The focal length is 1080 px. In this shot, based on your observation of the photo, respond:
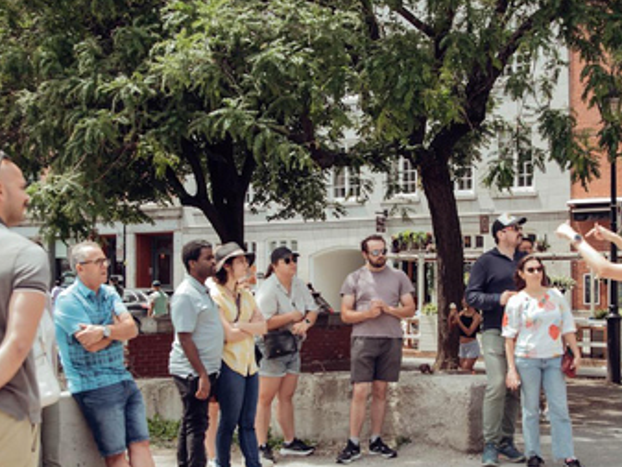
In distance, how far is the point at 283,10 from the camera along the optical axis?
10.8 m

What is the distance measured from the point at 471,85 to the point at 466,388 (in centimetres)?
511

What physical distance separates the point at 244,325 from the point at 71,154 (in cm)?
461

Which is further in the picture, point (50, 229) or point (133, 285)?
point (133, 285)

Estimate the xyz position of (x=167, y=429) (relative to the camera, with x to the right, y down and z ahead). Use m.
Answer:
(-1.46, 1.99, 10.96)

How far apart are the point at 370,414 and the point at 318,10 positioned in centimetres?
409

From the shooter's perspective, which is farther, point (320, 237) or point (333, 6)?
point (320, 237)

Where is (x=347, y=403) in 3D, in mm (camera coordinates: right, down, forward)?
(341, 1563, 9886)

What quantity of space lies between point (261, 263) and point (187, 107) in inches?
1278

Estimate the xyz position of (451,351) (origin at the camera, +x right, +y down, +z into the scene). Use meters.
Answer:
(1.76, 1.48, 13.46)

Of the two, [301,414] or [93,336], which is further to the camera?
[301,414]

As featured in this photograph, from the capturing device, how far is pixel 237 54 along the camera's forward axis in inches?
421

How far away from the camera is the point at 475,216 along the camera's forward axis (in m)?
36.3

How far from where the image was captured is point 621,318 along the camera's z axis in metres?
19.3

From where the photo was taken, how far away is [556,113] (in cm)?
1194

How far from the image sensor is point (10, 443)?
157 inches

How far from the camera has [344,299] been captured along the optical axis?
9.29 m

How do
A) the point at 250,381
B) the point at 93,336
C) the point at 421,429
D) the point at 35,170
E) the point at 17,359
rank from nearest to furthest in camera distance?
the point at 17,359 < the point at 93,336 < the point at 250,381 < the point at 421,429 < the point at 35,170

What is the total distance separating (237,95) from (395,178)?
7801 millimetres

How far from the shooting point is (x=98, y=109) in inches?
454

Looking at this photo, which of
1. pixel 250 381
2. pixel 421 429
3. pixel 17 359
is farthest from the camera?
pixel 421 429

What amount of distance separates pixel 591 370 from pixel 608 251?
684 cm

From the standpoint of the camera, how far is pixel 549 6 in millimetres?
10927
